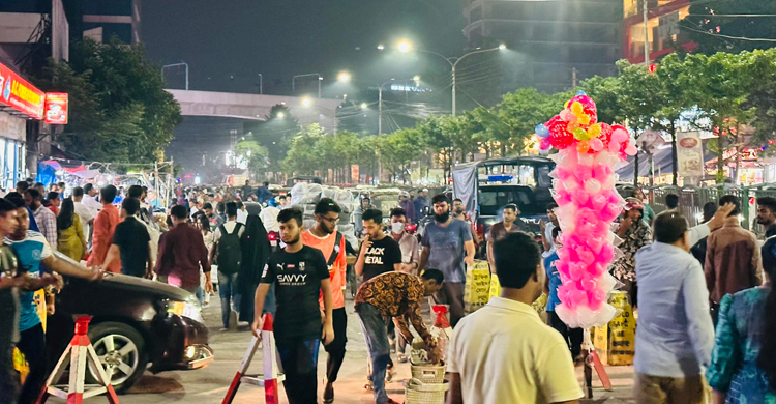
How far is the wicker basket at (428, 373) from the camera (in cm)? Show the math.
Edge pixels: (410, 372), (445, 372)
Real size ≈ 29.8 cm
Size in pixels = 445 - 410 = 35 px
Focal length ≈ 840 px
Depth = focal length × real size / size in pixels = 840 × 29.8 / 35 = 715.2 cm
